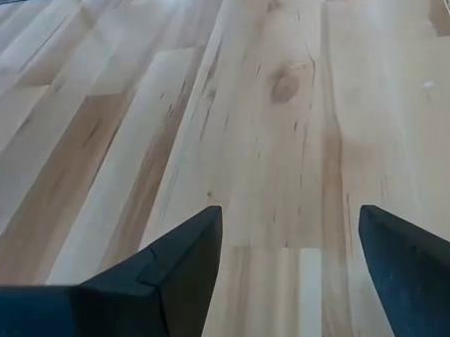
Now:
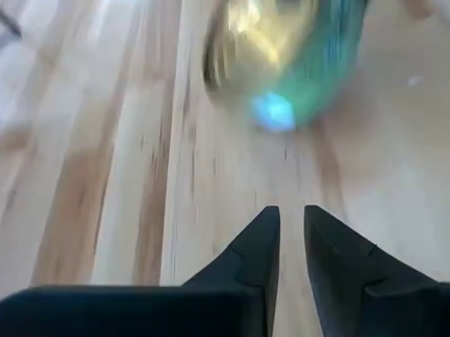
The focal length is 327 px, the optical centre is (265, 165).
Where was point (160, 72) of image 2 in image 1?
[193, 41]
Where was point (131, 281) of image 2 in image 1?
[123, 208]
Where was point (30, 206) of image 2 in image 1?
[42, 131]
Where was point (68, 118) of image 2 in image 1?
[97, 65]
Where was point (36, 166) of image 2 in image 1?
[57, 100]
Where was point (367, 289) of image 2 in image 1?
on the gripper
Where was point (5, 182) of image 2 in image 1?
[24, 108]
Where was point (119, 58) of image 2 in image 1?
[157, 24]
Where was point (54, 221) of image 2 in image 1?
[62, 147]
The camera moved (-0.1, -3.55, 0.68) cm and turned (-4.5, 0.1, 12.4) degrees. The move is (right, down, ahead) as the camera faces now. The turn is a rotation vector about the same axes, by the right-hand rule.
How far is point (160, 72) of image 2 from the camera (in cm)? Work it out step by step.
Same point in image 1: (193, 41)
Lens distortion: small
Without the rotation = (193, 41) rotated by (4.5, -0.1, -12.4) degrees = (162, 30)
Shift in y = 30 − 72 = -42 px
Pixels from centre = 30 − 165 = -135 px
Depth = (focal length × move down − pixels from centre × move ahead) ÷ shift = (327 × (-3.55) − (-135) × 0.68) ÷ (-42) = (-1160.85 − (-91.8)) ÷ (-42) = -1069.05 ÷ (-42) = 25.5 cm
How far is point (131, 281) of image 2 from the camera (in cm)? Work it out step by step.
Same point in image 1: (123, 208)
Lens distortion: small
Without the rotation = (123, 208) rotated by (4.5, -0.1, -12.4) degrees = (134, 211)
Shift in y = 211 − 281 = -70 px
Pixels from centre = 211 − 165 = 46 px
Depth = (focal length × move down − pixels from centre × move ahead) ÷ shift = (327 × (-3.55) − 46 × 0.68) ÷ (-70) = (-1160.85 − 31.28) ÷ (-70) = -1192.13 ÷ (-70) = 17.0 cm
